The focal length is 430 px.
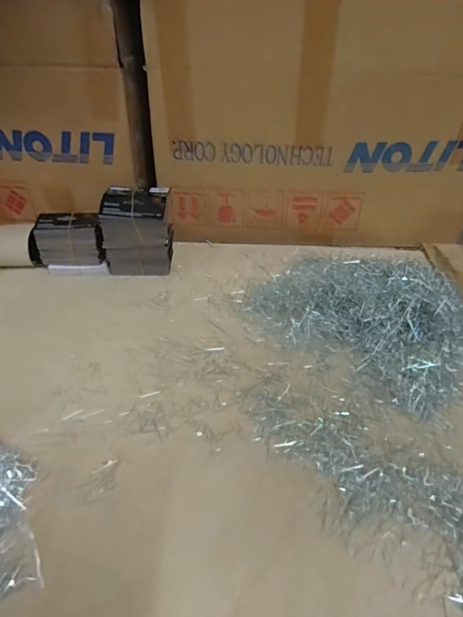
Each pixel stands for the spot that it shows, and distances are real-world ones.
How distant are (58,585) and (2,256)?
56.0cm

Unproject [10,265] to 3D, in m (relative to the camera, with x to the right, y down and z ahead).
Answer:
(-0.379, -0.073, 0.743)

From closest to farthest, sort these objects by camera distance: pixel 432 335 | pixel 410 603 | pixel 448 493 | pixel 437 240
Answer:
pixel 410 603 < pixel 448 493 < pixel 432 335 < pixel 437 240

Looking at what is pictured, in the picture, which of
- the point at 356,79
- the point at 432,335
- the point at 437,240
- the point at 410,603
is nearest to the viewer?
the point at 410,603

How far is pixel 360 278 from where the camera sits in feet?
1.932

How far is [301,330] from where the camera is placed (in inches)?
24.29

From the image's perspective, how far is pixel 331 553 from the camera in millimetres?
385

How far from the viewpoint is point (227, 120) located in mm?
698

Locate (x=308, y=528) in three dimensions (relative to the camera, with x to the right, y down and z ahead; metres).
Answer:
(0.072, 0.204, 0.400)

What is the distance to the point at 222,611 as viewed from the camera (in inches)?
13.59

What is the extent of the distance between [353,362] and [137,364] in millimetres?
286

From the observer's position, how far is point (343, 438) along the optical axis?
1.577 ft

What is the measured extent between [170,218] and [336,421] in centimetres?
49.2

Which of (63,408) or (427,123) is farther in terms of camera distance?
(427,123)

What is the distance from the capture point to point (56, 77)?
66.4cm

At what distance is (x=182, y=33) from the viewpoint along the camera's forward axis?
0.616 meters

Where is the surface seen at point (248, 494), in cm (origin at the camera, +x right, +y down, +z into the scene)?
(1.7, 18.1, 42.0)

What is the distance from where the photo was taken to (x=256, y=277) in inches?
28.80

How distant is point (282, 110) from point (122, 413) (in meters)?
0.511

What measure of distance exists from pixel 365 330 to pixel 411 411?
0.125 m

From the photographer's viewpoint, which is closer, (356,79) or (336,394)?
(336,394)

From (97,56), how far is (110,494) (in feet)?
2.007
